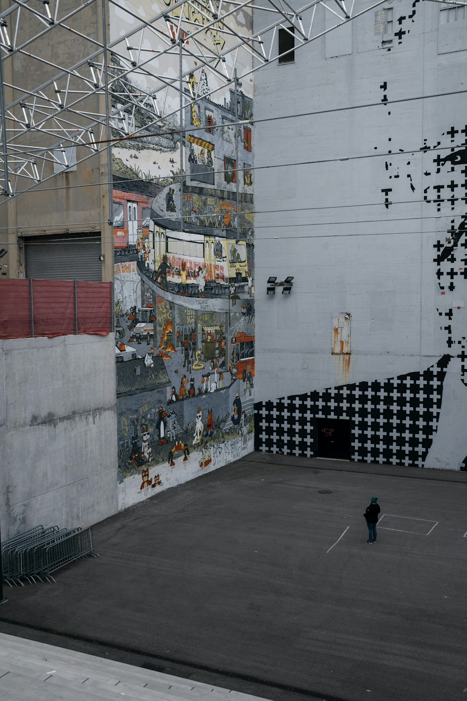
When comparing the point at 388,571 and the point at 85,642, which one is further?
the point at 388,571

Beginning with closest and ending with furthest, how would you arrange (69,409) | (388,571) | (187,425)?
(388,571) < (69,409) < (187,425)

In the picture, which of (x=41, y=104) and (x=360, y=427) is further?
(x=360, y=427)

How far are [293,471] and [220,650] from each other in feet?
35.1

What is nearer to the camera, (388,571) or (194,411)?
(388,571)

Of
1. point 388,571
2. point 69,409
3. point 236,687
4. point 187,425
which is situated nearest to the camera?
point 236,687

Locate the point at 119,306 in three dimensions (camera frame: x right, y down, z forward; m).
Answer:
(-2.76, -1.05, 15.56)

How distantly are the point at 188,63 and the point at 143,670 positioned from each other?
604 inches

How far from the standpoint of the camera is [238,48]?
19969 mm

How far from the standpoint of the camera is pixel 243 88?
807 inches

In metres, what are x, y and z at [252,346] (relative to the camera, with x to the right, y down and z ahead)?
(0.63, -0.12, 21.48)

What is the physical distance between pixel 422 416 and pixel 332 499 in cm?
466

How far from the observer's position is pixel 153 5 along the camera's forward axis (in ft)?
54.2

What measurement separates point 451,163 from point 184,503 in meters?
12.1

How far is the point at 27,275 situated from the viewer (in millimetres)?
16984

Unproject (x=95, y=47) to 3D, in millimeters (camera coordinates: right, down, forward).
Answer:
(-3253, -7151, 15234)

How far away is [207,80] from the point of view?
1867cm

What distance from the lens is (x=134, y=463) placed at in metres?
16.2

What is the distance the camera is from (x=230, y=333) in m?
20.4

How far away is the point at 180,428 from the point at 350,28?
13.0m

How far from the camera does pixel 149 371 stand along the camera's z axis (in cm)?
1667

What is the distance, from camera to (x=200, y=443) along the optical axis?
62.0 feet

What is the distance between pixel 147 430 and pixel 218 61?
34.7ft
